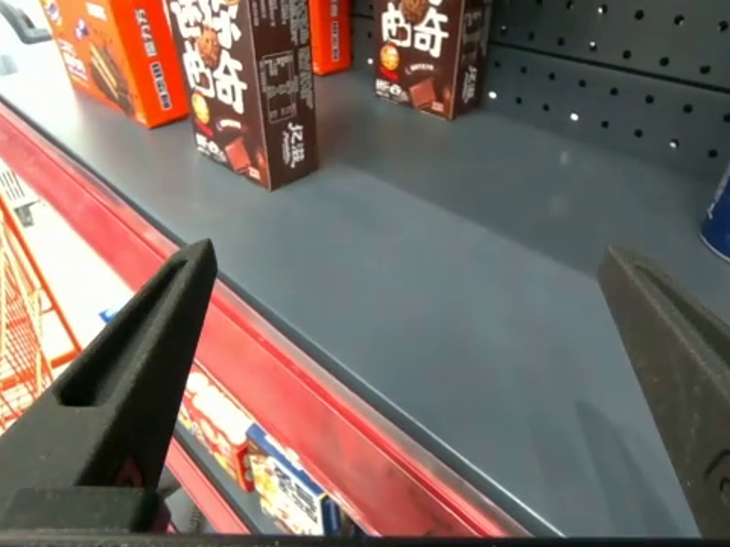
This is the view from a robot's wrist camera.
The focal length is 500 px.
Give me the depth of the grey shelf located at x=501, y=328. The depth is 9.5 in.
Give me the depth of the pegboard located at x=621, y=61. The depth is 14.6 in.
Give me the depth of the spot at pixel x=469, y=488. The depth is 7.4 in.
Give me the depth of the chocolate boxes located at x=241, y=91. The depth is 12.4 in.
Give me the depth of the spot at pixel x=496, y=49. The depth is 16.9 in.
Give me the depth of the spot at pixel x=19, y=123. The depth is 17.3 in.
